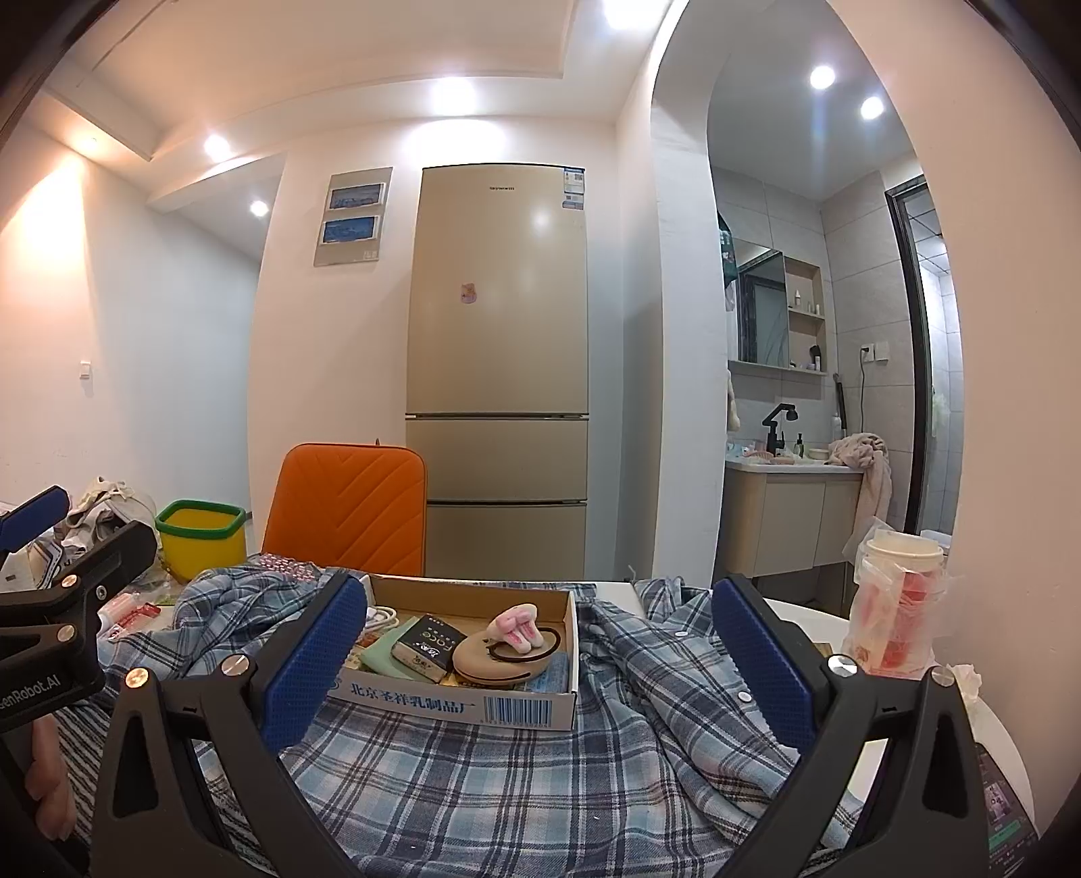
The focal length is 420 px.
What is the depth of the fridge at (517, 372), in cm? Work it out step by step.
True span ≈ 50.9 cm
Edge pixels: (407, 371), (587, 373)
Span in the image = √((587 - 407)² + (373 - 371)²) = 180 px
Distance = focal length · true span / span in the image = 420 · 50.9 / 180 = 118.8 cm
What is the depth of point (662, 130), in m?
1.158
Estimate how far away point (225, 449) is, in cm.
273.3
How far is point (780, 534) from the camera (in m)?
1.329
